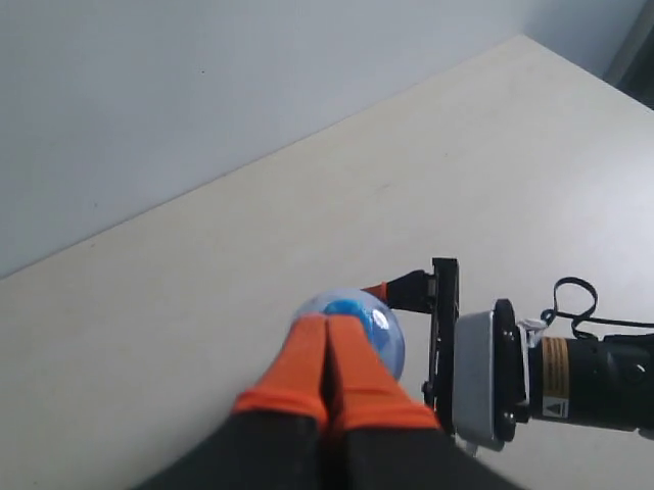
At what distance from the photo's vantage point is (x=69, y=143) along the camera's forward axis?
0.489 meters

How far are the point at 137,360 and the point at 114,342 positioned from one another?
0.033m

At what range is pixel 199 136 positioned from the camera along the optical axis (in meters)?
0.587

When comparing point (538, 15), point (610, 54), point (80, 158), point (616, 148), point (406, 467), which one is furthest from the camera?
point (610, 54)

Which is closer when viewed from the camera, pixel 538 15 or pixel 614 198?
pixel 614 198

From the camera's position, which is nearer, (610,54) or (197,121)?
(197,121)

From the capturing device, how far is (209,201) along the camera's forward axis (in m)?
0.636

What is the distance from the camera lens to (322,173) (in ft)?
2.222

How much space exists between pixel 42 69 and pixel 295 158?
0.333 metres

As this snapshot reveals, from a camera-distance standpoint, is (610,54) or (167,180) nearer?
(167,180)

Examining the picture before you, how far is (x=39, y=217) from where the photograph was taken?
1.729 ft

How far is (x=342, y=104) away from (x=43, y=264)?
1.415 feet

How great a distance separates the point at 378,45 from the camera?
2.234ft

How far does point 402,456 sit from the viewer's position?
0.217 ft

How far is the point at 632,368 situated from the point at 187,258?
44.2 cm

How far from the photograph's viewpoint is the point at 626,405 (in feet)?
1.009

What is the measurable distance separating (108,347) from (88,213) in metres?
0.152

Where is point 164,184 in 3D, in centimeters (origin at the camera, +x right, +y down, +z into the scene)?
(-19.3, -4.6, 60.6)

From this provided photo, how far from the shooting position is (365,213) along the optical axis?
638 millimetres

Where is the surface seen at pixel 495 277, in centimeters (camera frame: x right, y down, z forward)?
(19.9, 6.4, 58.9)

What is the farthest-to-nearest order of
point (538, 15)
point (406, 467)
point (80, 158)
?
point (538, 15), point (80, 158), point (406, 467)

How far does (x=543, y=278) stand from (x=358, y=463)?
0.587 meters

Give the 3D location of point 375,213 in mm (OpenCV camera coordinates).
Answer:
(65, -11, 639)
